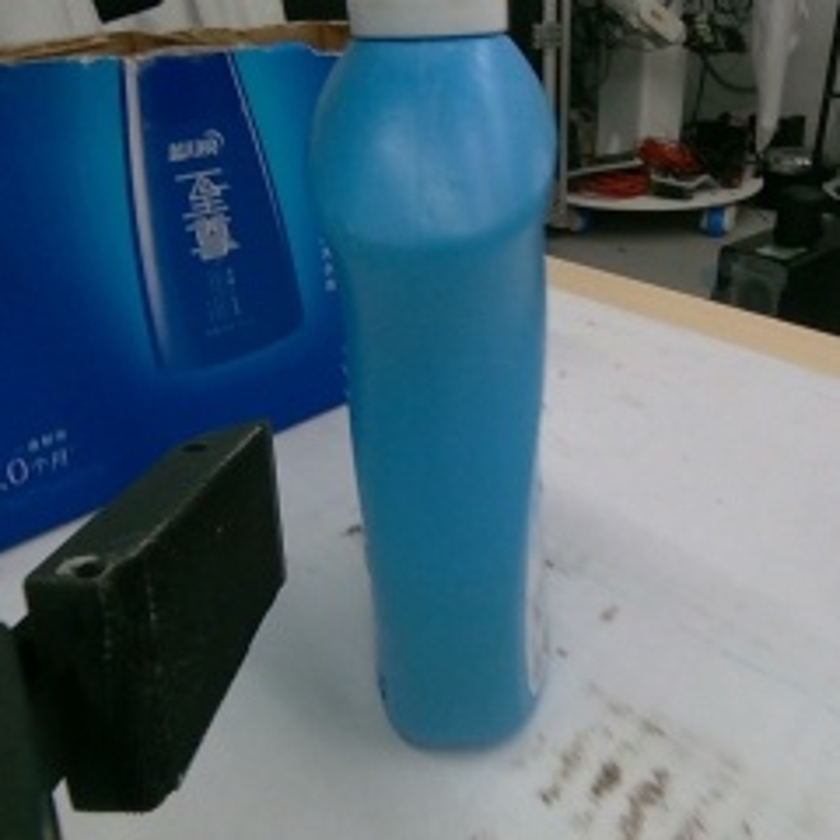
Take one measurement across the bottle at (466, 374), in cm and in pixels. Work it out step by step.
Physical size ≈ 4.1 cm
Edge pixels: (348, 374), (540, 374)
Size in pixels = 540 - 348 = 192 px
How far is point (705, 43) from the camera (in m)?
2.906
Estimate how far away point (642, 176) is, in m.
2.871
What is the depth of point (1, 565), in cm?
27.7
